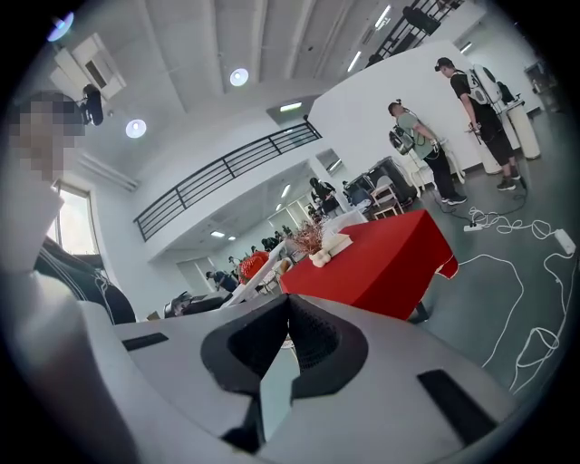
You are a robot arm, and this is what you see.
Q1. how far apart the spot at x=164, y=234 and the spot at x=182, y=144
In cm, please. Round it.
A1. Estimated: 264 centimeters.

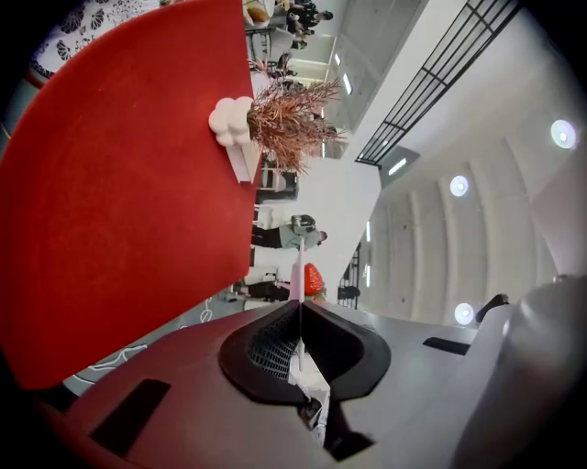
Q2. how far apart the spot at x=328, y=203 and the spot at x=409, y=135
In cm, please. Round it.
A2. Estimated: 286 centimeters.

